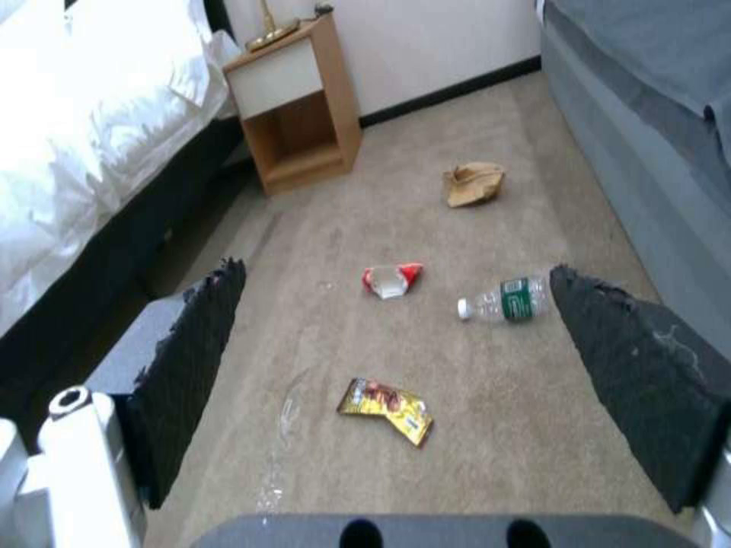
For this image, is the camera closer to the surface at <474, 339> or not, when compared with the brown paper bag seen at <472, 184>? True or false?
True
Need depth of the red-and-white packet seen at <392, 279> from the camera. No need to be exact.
94cm
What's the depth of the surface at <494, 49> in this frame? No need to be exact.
162cm
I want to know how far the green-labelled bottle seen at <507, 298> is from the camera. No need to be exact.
74cm
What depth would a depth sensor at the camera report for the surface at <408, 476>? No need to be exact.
64cm
